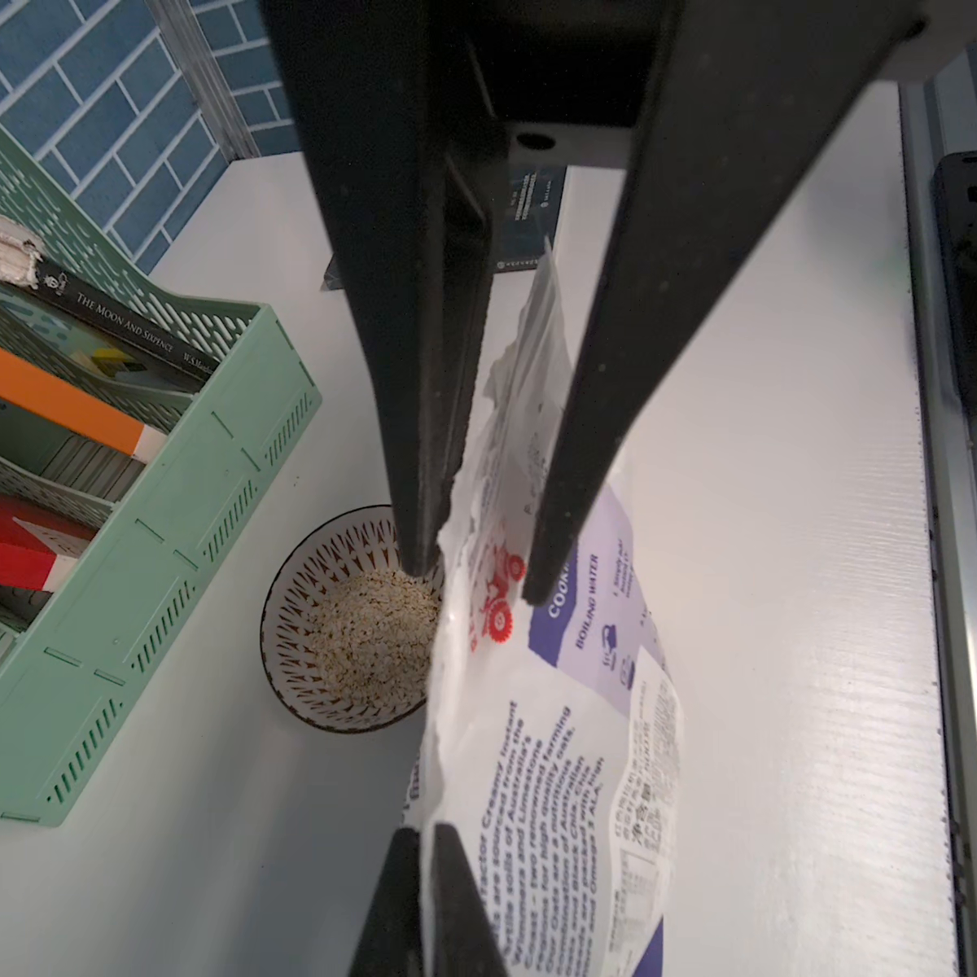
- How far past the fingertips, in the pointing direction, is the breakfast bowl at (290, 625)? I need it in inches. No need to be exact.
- The breakfast bowl at (290, 625): 7 in.
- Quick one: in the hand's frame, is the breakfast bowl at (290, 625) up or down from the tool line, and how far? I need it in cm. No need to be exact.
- You'd move 9 cm down.
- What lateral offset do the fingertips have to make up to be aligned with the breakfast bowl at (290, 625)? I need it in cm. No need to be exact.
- About 7 cm left.
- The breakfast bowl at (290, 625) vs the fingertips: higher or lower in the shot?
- In the shot, the breakfast bowl at (290, 625) appears higher than the fingertips.
